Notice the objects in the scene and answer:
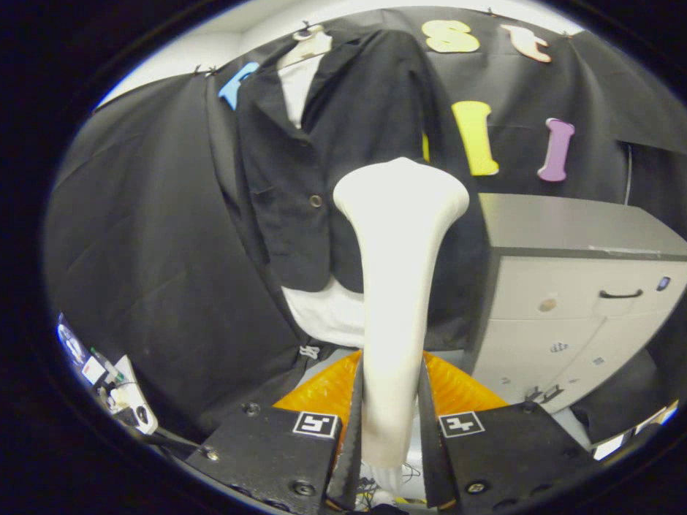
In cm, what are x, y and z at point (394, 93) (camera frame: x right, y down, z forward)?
(5.6, -28.0, 26.0)

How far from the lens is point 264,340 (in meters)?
1.215

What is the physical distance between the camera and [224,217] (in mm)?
941

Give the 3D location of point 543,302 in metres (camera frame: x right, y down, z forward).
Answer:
(0.285, 0.078, 0.245)

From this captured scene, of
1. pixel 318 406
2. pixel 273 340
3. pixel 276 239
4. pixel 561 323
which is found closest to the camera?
pixel 318 406

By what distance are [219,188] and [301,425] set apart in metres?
1.069

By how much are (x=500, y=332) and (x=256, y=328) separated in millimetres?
1179

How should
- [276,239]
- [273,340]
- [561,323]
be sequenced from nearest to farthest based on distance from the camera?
[561,323] < [276,239] < [273,340]

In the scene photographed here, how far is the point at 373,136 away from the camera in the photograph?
30.1 cm

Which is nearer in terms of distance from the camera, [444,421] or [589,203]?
[444,421]

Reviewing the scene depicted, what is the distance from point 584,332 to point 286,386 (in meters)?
1.612

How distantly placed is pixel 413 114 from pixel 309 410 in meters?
0.382

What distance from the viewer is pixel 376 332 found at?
4.73 inches

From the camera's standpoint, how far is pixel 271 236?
17.75 inches

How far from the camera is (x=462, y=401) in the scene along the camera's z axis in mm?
71

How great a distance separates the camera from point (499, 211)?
0.348 m

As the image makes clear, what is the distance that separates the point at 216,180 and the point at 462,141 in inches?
37.73

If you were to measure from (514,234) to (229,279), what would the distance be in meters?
1.105

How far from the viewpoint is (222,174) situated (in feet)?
2.814

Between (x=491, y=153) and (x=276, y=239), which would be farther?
(x=491, y=153)

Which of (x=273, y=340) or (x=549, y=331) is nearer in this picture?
(x=549, y=331)

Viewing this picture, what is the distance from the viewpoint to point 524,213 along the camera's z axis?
12.42 inches

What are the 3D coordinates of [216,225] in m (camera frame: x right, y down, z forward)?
(-0.571, -0.158, 0.921)
